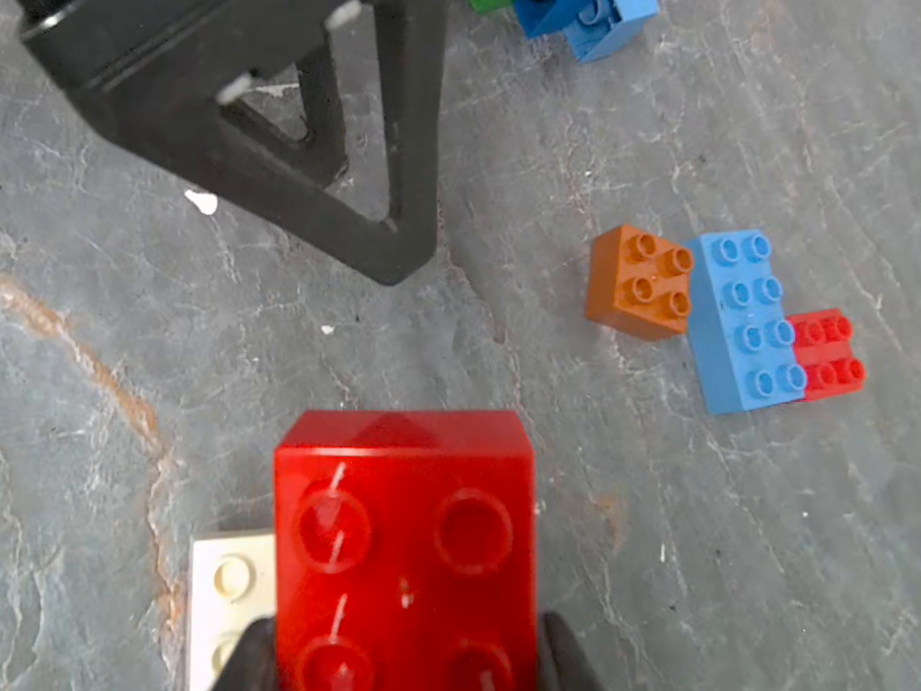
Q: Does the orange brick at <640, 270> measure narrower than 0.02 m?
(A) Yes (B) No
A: B
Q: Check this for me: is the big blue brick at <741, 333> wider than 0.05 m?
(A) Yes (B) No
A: B
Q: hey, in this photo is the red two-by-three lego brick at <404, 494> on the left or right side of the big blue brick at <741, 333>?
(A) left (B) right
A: A
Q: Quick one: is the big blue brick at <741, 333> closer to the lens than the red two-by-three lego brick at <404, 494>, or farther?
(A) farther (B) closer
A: A
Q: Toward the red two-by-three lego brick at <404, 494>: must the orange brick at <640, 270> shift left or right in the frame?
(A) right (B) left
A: B
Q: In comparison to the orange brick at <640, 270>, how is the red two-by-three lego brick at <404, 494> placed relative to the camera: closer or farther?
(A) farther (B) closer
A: B
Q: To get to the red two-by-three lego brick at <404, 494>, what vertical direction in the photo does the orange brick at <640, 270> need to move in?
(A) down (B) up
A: A
